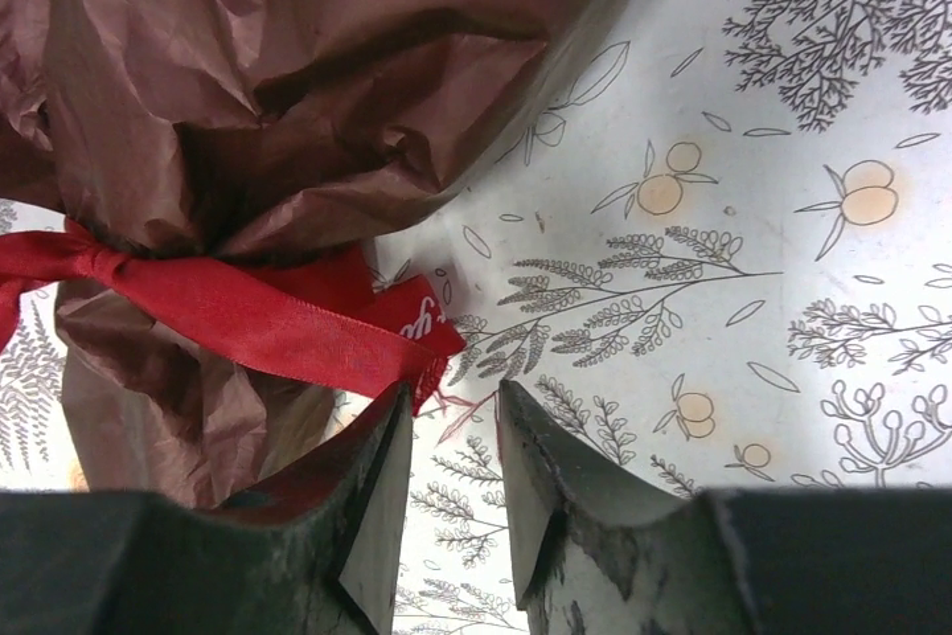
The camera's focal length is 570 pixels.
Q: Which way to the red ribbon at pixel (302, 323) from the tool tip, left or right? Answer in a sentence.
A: Relative to my fingers, the red ribbon at pixel (302, 323) is on my left.
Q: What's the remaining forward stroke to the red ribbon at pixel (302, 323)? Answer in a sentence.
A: The remaining forward travel before the fingers are even with the red ribbon at pixel (302, 323) is 0.9 cm.
